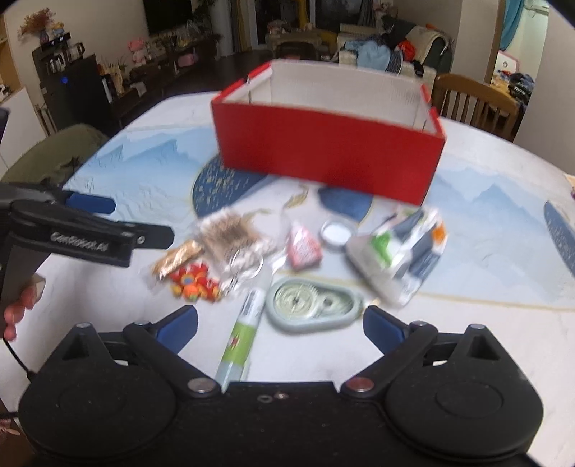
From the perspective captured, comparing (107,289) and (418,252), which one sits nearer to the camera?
(418,252)

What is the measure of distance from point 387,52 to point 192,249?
1.836 m

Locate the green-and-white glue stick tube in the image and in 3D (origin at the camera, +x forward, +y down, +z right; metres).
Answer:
[238,339], at (0.203, 0.075, -0.035)

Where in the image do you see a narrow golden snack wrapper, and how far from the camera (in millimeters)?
(175, 260), 258 millimeters

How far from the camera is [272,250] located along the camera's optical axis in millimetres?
275

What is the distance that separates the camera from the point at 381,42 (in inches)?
59.80

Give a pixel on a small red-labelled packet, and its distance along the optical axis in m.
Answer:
(303,248), 0.252 m

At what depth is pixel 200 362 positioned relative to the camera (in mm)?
208

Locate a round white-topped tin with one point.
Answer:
(336, 232)

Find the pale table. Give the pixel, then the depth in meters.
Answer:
(503, 251), 0.265 meters

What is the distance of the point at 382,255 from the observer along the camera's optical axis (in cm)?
21.6

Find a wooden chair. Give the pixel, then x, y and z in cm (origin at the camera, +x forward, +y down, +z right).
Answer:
(478, 104), at (80.2, -61.1, 84.3)

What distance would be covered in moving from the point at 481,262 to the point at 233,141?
349 mm

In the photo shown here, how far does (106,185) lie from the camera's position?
376mm

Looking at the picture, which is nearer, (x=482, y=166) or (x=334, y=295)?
(x=334, y=295)

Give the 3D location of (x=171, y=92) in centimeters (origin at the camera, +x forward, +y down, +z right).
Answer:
(262.5, -183.4, -132.7)

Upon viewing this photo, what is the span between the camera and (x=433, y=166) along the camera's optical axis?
0.258 meters

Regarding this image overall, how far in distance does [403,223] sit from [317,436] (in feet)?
0.710

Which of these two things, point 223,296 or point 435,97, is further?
point 435,97

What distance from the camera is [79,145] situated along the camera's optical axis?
0.575 meters

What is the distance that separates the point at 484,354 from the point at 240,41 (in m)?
5.046

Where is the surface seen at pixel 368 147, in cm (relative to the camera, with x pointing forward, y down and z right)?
(27.2, -10.8, 9.5)

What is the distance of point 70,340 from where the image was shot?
0.065 metres
